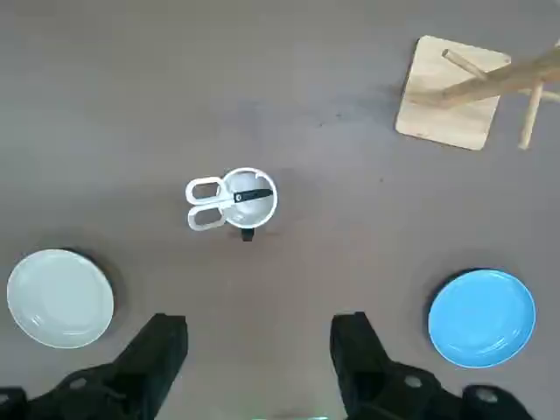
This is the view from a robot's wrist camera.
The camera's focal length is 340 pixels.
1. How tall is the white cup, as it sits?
Roughly 11.2 cm.
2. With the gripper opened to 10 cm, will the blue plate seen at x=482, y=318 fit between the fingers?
No.
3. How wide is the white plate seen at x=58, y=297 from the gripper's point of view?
Roughly 19.5 cm.
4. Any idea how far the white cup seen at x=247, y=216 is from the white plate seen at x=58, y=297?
Roughly 40.8 cm.
